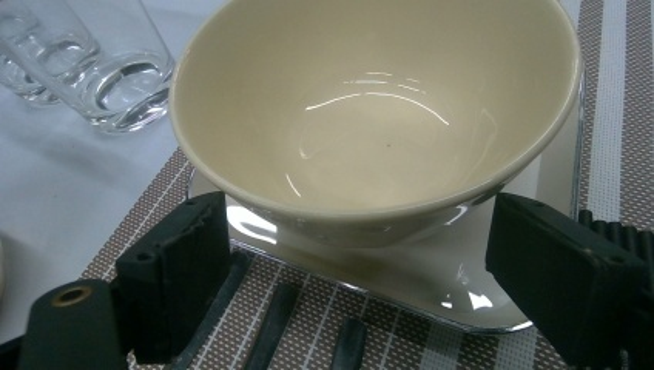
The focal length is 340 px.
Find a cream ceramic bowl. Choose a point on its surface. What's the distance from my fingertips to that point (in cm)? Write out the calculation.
Where the fingertips would meet: at (353, 204), depth ≈ 11.2 cm
Cream ceramic bowl: at (364, 110), depth ≈ 15.9 cm
Forward = object depth - fingertip depth = 15.9 - 11.2 = 4.7 cm
Right of the fingertips ≈ 0.9 cm
Down from the fingertips ≈ -4.2 cm
Distance = √(forward² + right² + down²) = √(4.7² + 0.9² + (-4.2)²) = 6.4 cm
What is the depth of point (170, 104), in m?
0.10
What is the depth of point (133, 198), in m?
0.17
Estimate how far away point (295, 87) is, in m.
0.15
